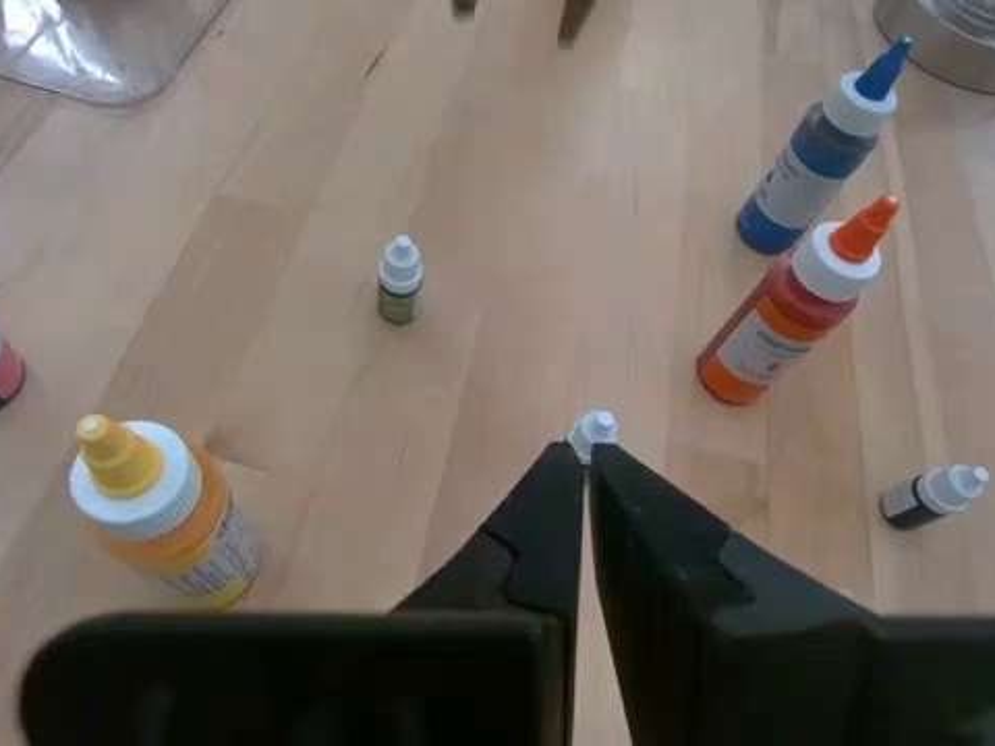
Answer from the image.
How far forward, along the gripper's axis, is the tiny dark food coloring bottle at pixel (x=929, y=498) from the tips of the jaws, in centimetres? About 14.6 cm.
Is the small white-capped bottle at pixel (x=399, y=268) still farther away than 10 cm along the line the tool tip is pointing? Yes.
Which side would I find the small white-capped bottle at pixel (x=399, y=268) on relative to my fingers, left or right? Left.
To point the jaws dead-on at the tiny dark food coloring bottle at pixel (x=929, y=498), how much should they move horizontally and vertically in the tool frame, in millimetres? Right 164 mm, then down 92 mm.
